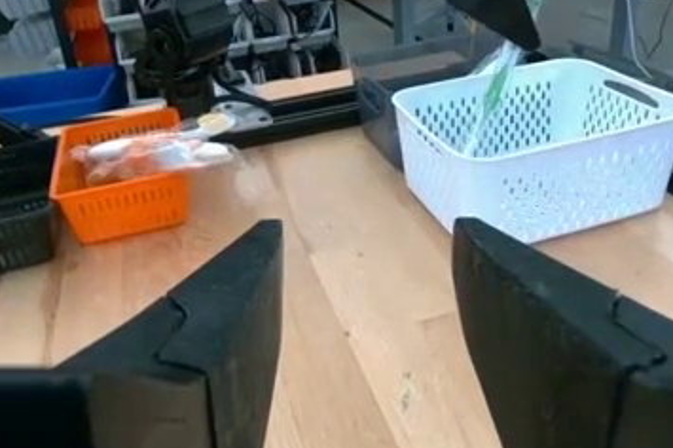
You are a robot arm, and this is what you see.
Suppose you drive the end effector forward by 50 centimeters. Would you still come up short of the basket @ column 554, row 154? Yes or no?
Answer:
No.
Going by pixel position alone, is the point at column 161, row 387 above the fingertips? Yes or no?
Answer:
No.
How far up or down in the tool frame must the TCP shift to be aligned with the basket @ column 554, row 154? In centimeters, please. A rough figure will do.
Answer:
The gripper should go 10 centimeters down.
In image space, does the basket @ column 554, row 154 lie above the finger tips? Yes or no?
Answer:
Yes.
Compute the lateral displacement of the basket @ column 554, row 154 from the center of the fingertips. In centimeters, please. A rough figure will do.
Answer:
Roughly 16 centimeters right.
